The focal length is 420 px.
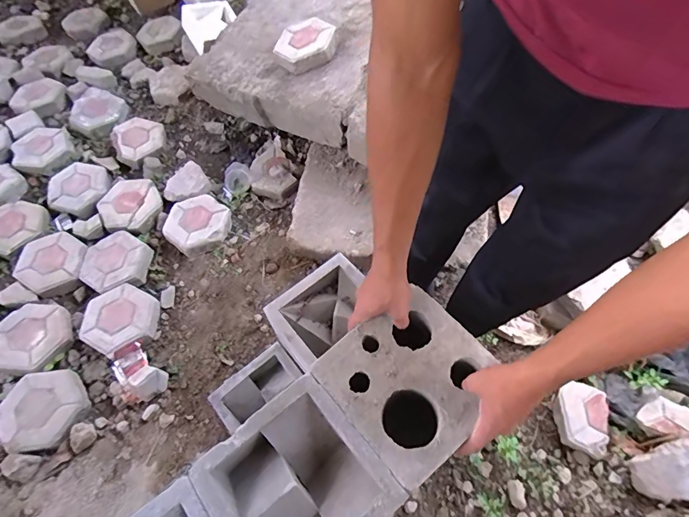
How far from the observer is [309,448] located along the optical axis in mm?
573

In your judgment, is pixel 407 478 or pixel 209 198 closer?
pixel 407 478

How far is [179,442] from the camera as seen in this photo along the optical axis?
1.08 meters

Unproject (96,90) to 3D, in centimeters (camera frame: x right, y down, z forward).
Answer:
(-98.8, -67.2, 167.6)

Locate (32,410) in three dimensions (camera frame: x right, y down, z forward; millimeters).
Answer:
(-791, 386, 1067)

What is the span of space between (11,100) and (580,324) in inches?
80.31

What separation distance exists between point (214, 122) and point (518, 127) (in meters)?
1.33

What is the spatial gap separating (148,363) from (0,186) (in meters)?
0.85

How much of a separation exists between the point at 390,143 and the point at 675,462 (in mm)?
996

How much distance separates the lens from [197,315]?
1.25 meters

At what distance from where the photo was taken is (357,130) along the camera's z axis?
126.7cm

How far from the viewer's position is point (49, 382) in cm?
111.3

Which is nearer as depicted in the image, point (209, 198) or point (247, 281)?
point (247, 281)

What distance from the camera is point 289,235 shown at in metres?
1.28

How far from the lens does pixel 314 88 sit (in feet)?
4.47

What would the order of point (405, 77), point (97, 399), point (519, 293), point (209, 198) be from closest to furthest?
point (405, 77) → point (519, 293) → point (97, 399) → point (209, 198)

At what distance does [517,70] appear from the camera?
51.2 centimetres

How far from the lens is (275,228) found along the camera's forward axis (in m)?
1.40

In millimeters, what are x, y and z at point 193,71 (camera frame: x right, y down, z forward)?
(-559, -694, 1556)

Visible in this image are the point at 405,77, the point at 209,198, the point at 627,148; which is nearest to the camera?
the point at 405,77

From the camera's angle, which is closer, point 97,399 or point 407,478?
point 407,478

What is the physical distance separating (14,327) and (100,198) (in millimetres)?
482

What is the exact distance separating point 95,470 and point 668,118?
1318mm
